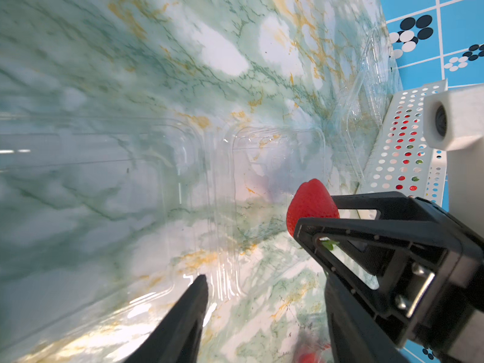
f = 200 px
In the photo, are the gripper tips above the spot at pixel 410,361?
Yes.
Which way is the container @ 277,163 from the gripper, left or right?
Right.
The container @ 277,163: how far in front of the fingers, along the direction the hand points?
Approximately 0.101 metres.
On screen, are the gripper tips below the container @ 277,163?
Yes.
